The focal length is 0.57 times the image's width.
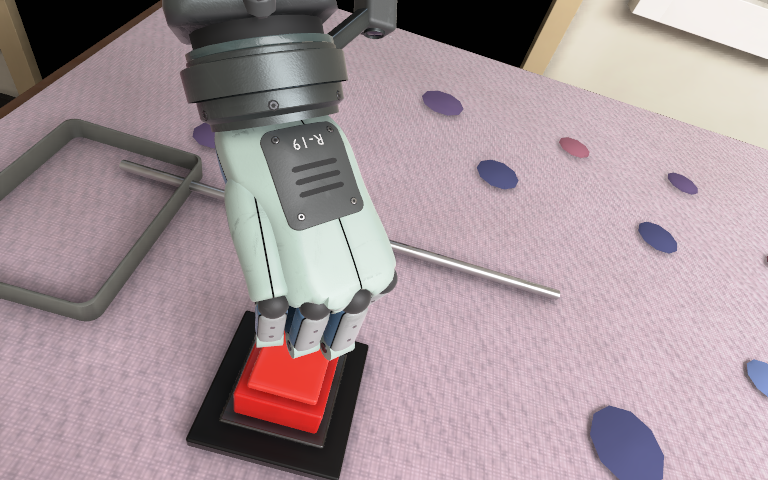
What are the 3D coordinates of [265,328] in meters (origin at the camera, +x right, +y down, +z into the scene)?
(-0.049, 0.037, 0.185)

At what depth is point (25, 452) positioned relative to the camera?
10.38 inches

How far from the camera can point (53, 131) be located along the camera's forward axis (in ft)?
1.328

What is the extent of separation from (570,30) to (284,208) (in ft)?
3.450

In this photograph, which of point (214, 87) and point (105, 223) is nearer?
point (214, 87)

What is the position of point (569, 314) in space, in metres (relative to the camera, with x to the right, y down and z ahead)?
(0.181, 0.072, 0.437)

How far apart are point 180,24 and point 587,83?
1.127 metres

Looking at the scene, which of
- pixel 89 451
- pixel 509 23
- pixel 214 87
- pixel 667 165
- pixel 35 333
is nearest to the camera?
pixel 214 87

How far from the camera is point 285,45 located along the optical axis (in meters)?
0.159

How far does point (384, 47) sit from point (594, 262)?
1.502 ft

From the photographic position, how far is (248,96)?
0.161 meters

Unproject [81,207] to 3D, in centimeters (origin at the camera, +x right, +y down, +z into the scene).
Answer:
(-25.8, -2.8, 38.3)

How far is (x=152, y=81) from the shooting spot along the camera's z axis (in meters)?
0.517

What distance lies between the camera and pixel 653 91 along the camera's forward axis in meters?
1.068

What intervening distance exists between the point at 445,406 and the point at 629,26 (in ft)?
3.267

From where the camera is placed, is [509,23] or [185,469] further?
[509,23]

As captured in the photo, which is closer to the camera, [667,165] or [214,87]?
[214,87]

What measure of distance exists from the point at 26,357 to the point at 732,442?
552mm

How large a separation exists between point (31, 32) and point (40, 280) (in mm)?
1297

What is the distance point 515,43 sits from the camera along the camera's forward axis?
103.5 centimetres

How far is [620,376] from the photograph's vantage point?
40.3 centimetres

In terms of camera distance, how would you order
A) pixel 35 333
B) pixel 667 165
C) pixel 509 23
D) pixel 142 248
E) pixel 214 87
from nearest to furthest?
pixel 214 87 → pixel 35 333 → pixel 142 248 → pixel 667 165 → pixel 509 23

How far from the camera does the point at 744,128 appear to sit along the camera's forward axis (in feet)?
3.588
